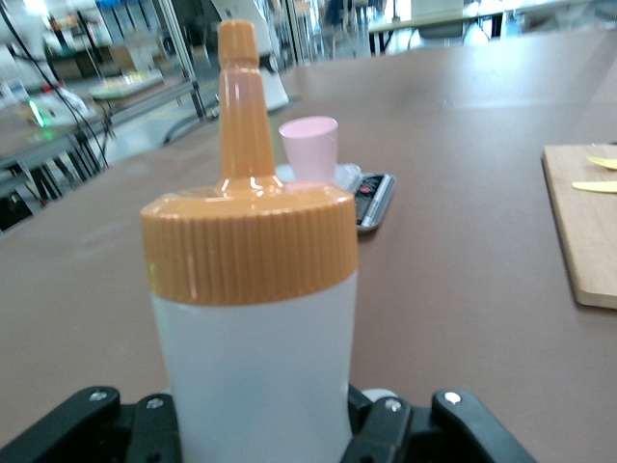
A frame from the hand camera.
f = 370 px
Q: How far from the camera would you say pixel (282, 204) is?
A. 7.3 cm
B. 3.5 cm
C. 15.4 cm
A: A. 7.3 cm
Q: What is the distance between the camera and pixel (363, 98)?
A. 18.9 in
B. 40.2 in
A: B. 40.2 in
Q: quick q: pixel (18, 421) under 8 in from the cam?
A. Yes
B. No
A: B. No
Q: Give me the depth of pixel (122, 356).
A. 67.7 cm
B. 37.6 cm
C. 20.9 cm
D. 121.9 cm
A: B. 37.6 cm
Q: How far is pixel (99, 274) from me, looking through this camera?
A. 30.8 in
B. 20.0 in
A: B. 20.0 in
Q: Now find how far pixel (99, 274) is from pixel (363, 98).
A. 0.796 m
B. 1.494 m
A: A. 0.796 m
